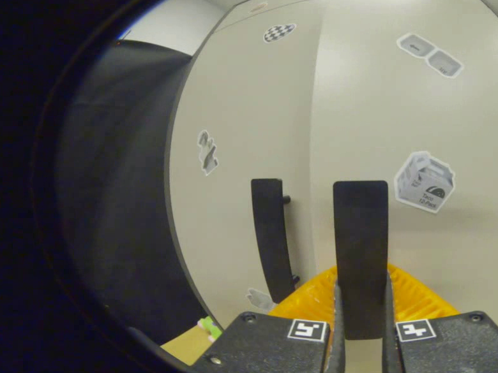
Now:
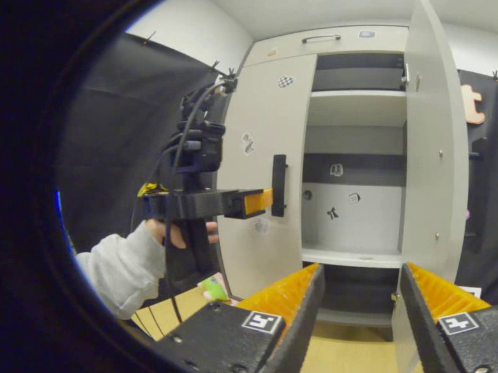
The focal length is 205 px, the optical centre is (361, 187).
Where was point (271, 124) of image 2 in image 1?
[247, 106]
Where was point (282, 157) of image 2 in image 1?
[275, 183]
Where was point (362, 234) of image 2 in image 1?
hidden
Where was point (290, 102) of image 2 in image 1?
[287, 59]
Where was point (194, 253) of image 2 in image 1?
moved
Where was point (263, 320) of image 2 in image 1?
on the gripper
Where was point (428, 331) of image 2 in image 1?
on the gripper
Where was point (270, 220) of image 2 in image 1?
hidden
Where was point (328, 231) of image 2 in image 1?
hidden
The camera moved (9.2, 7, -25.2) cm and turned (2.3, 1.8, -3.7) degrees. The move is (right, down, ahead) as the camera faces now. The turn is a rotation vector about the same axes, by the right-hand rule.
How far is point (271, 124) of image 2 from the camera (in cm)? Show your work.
Match in image 1: (247, 106)
Lens distortion: too large to triangulate
Depth by eye ≈ 43.7 cm
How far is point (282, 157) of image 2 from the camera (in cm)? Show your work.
Match in image 1: (275, 183)
Lens distortion: too large to triangulate
Depth by eye ≈ 40.2 cm
